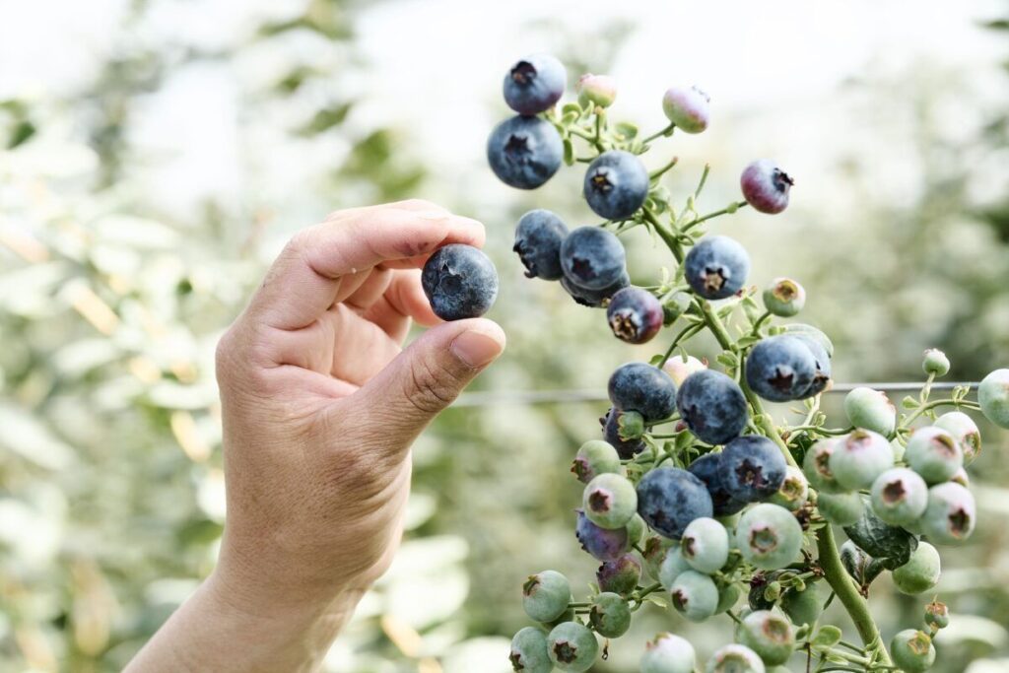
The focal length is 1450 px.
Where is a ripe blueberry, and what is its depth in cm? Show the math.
Location: (672, 501)
Opposite edges: (638, 497), (710, 504)
Span in the image = √((710 − 638)² + (504 − 497)²) = 72 px
True span ≈ 1.8 cm
Distance = focal length × true span ÷ span in the image = 1450 × 1.8 ÷ 72 = 36.2 cm
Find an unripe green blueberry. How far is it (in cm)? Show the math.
Location: (769, 536)
Opposite edges: (745, 511), (793, 560)
Span in the image = √((793 − 745)² + (560 − 511)²) = 69 px
True span ≈ 1.6 cm
Distance = focal length × true span ÷ span in the image = 1450 × 1.6 ÷ 69 = 33.6 cm
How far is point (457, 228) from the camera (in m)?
0.47
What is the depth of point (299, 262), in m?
0.50
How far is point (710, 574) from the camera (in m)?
0.35
